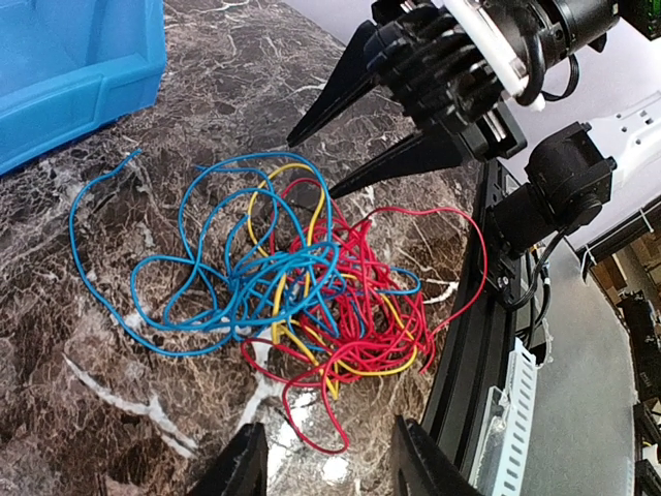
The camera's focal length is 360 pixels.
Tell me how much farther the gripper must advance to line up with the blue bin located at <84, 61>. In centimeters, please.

15.8

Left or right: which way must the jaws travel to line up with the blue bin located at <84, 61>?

left

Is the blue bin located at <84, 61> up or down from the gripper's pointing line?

up

